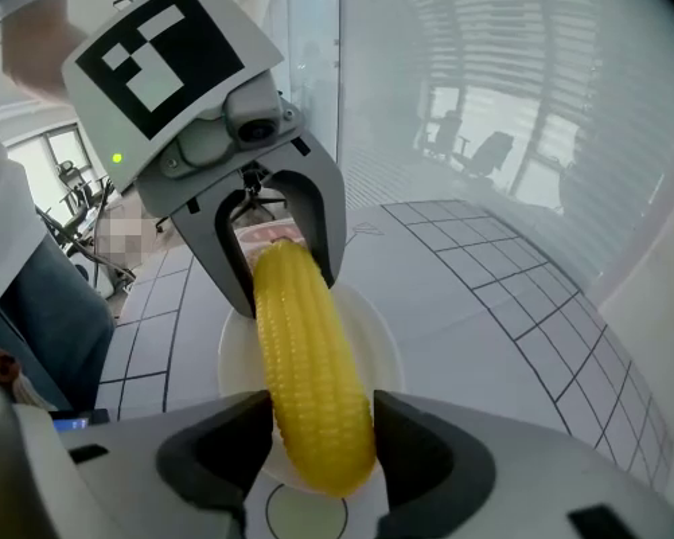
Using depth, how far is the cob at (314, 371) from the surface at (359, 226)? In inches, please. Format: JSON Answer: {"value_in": 9.4}
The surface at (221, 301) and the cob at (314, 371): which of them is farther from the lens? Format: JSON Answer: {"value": "surface at (221, 301)"}
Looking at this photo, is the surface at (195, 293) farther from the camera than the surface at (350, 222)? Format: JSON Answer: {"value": false}
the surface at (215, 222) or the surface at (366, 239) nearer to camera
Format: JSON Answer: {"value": "surface at (215, 222)"}
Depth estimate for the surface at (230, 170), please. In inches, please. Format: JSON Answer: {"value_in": 3.8}
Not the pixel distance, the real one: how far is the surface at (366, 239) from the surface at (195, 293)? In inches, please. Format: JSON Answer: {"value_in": 8.4}
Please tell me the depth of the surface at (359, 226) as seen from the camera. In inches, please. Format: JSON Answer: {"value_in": 11.3}
